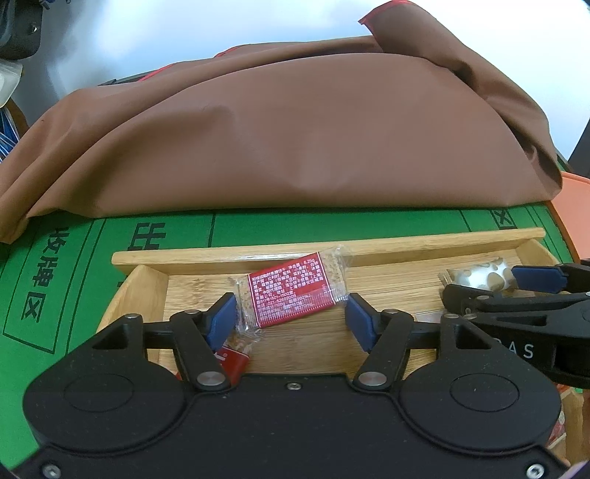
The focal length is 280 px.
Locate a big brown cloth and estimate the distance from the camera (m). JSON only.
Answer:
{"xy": [295, 129], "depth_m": 0.208}

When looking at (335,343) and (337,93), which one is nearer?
(335,343)

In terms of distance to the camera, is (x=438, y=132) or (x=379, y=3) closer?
(x=438, y=132)

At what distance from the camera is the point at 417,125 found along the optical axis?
0.764ft

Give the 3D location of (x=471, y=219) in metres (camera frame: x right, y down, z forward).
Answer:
(0.175, -0.012, 0.231)

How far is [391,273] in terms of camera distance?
183 millimetres

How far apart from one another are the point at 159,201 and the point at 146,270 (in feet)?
0.220

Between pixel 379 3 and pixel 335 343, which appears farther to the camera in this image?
pixel 379 3

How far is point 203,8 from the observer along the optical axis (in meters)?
0.466

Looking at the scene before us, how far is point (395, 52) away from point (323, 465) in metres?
0.516

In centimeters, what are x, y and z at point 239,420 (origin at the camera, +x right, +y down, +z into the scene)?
(-1.1, 3.9, 4.6)

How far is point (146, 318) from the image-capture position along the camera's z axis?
0.498 ft

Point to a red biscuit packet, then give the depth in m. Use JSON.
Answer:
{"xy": [291, 295], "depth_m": 0.155}

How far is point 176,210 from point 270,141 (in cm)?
9.9

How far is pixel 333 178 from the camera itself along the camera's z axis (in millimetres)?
207

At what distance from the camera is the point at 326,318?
6.37 inches

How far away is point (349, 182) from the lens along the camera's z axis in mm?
208

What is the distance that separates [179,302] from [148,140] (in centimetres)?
12.7

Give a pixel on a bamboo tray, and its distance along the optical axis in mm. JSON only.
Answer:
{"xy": [258, 252], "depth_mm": 176}

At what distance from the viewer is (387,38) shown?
0.370 m
